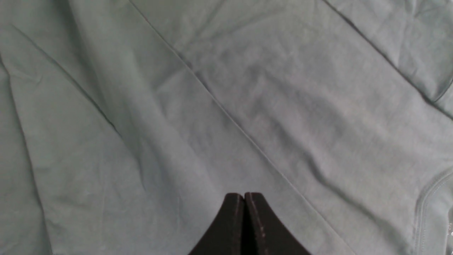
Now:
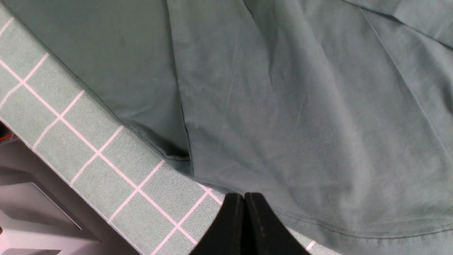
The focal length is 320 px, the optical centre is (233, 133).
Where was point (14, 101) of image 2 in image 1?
out of view
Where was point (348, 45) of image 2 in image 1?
[214, 139]
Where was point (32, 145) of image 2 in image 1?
out of view
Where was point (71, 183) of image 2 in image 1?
out of view
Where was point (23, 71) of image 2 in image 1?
out of view
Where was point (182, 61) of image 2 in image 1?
[45, 187]
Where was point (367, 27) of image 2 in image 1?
[228, 120]
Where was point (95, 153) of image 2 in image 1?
out of view
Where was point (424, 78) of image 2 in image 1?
[289, 156]
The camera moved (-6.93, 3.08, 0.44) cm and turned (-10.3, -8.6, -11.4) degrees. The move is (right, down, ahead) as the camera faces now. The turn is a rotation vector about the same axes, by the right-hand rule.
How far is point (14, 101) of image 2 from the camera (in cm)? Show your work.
Same point in image 1: out of view, so can't triangulate
Estimated depth ≈ 29.1 cm
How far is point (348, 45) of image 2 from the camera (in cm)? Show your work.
Same point in image 1: (214, 139)
Lens distortion: small
With the camera's turn undone = (214, 139) rotated by (10.3, 8.6, 11.4) degrees = (267, 82)
Disparity in x = 267 - 348 = -81 px
Pixels from centre = 267 - 233 = 34 px
Depth = (focal length · move right - pixels from centre · move ahead) / disparity = (320 · (-6.93) - 34 · 0.44) / (-81) = (-2217.6 - 14.96) / (-81) = -2232.56 / (-81) = 27.6 cm
